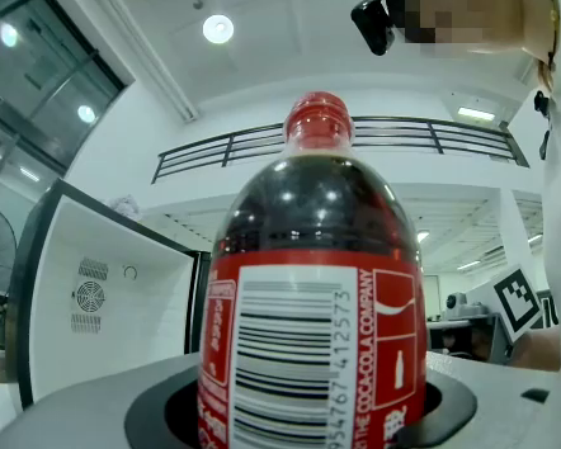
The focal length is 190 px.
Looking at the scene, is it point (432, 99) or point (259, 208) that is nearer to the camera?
point (259, 208)

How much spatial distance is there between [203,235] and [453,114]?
5631 mm

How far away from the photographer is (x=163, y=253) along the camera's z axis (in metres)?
0.48

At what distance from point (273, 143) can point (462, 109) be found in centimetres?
344.2

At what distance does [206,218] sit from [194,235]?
104.6 centimetres

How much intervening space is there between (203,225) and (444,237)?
5.24m

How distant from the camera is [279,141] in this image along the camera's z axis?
2.67m

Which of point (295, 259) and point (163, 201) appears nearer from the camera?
point (295, 259)

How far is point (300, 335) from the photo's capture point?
1.84 inches

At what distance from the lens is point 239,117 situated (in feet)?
11.19

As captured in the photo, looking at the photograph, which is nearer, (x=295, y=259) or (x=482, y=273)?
(x=295, y=259)

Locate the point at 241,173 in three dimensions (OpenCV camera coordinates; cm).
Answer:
(-51.7, -68.7, 256.6)

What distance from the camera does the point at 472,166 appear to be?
1605mm

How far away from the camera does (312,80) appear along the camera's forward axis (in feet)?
10.16

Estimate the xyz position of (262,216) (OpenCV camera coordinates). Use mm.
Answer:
(-7, -3, 70)

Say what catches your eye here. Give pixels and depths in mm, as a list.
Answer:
- cola bottle (312, 353): 44 mm

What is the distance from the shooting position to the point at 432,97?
256.1 cm

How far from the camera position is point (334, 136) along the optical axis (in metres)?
0.09
